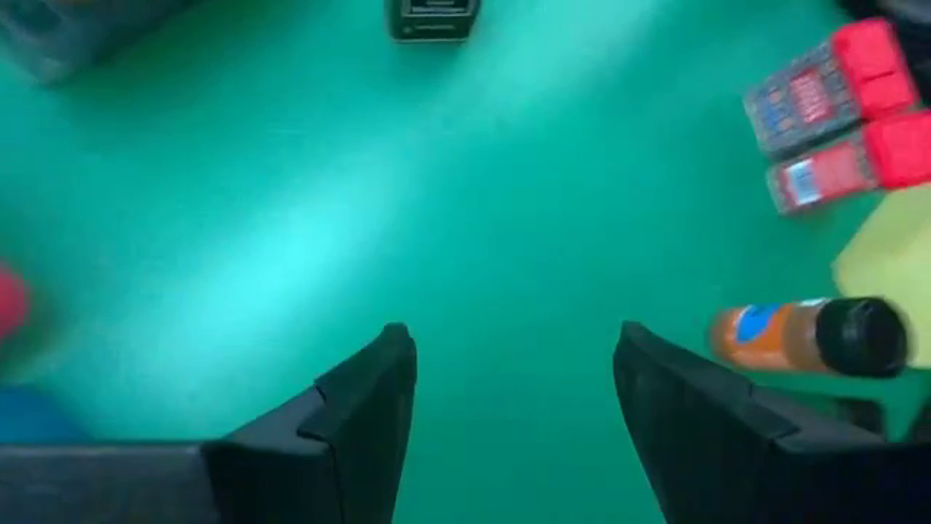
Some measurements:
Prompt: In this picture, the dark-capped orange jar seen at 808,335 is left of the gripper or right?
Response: Right

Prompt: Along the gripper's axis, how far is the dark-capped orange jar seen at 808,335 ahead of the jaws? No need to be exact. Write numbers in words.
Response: Fourteen centimetres

